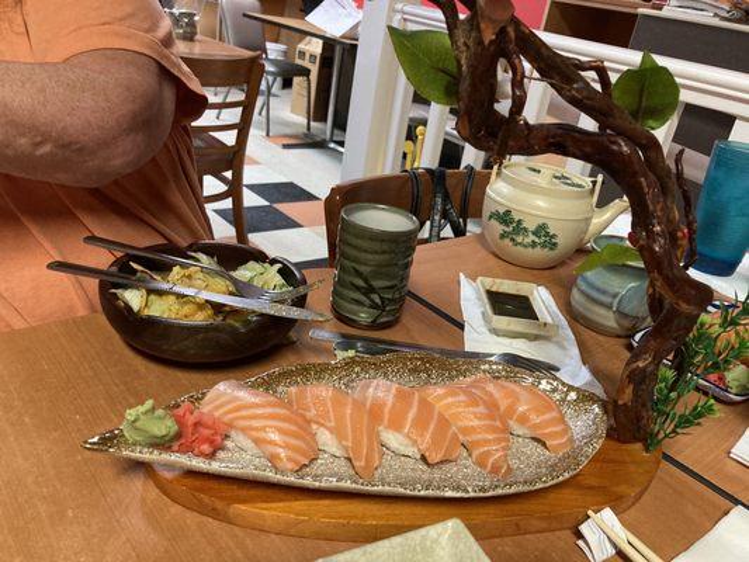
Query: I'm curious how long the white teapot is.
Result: 14.7cm
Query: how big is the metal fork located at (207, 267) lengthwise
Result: 18.9cm
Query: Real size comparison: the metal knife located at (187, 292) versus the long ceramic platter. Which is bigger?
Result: the long ceramic platter
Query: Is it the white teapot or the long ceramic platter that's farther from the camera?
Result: the white teapot
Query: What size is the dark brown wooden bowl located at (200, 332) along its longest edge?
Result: 14.6cm
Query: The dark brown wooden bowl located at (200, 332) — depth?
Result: 70.6cm
